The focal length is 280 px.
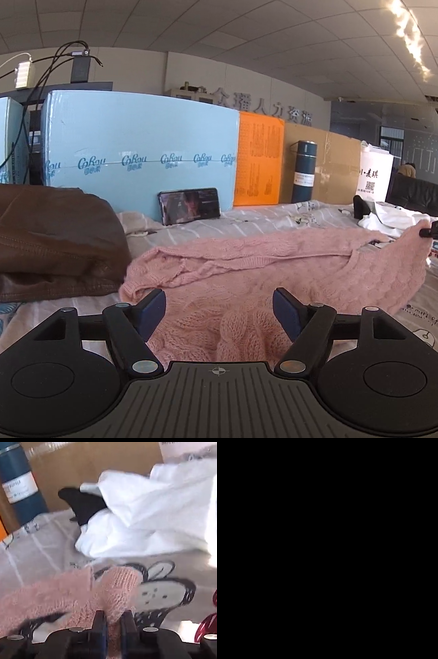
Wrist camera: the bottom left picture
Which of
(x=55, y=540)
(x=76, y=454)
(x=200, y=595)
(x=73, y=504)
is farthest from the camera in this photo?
(x=76, y=454)

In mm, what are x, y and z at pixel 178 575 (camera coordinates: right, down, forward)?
(62, 22, 244)

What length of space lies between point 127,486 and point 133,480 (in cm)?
2.0

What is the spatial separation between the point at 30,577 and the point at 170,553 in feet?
0.57

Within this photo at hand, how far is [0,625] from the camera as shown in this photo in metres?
0.24

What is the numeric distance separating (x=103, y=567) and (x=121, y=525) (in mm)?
64

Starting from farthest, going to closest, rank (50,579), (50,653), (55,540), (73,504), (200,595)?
(55,540) > (73,504) > (50,579) > (200,595) > (50,653)

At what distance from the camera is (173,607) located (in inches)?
8.12

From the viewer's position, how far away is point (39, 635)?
196 mm

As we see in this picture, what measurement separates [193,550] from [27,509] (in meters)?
0.36

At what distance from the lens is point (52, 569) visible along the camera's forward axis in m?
0.35

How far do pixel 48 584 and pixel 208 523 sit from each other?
0.553ft

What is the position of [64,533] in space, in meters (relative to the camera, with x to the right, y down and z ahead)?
(-0.067, -0.025, 0.430)

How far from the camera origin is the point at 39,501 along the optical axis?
541 mm

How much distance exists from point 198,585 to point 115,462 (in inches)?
19.33

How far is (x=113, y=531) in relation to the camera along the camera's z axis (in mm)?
342

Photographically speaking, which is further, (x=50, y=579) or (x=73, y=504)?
(x=73, y=504)

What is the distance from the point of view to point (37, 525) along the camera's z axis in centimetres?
50.2

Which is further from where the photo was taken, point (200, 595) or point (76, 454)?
point (76, 454)

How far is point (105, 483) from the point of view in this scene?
35.5 centimetres

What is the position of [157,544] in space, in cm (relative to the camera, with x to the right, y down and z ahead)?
(5.2, -0.7, 29.7)

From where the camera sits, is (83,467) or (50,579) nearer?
(50,579)

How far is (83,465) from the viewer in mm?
622
